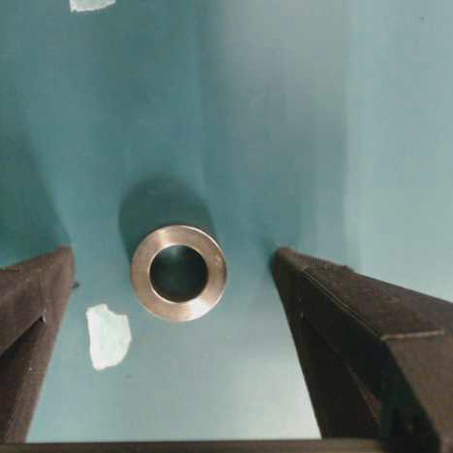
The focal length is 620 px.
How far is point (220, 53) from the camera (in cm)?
14.5
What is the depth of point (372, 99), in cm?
14.8
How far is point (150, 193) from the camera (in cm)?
15.3
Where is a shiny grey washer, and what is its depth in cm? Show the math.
Location: (169, 236)
Edge pixels: (179, 225), (179, 320)
Span in the image = 320 - 225 = 95 px
Physical span: about 2.3 cm
Depth = focal length * physical span / span in the image = 620 * 2.3 / 95 = 15.0 cm
